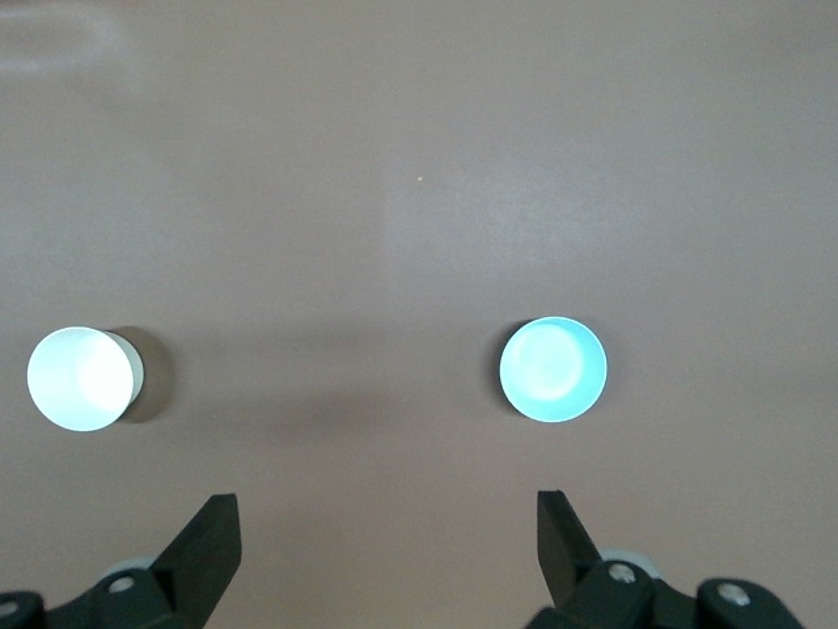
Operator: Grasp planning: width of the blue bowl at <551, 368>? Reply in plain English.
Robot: Just about 12 cm.
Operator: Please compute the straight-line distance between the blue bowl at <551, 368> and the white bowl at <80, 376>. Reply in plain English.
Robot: Roughly 55 cm in a straight line.
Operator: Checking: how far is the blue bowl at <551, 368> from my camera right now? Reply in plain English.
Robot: About 60 cm from the camera.
